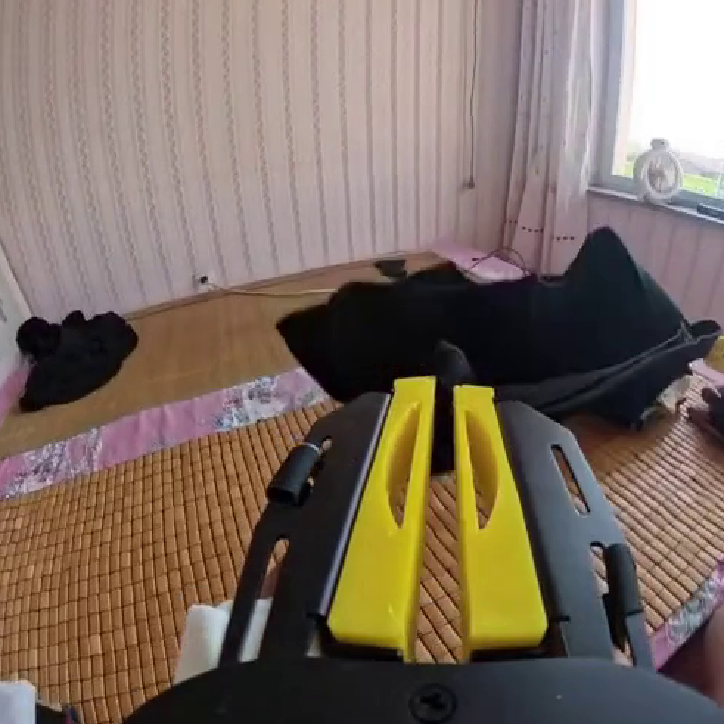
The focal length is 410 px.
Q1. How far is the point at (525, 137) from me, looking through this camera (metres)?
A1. It's 2.033 metres away.

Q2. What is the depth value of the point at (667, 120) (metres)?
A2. 1.495 metres.

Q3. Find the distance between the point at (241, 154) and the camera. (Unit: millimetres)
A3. The camera is 1735 millimetres from the point at (241, 154).

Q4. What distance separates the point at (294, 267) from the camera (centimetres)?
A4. 207.2 centimetres, roughly.

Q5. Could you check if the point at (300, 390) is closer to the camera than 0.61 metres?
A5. no

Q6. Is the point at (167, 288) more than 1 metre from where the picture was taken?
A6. yes

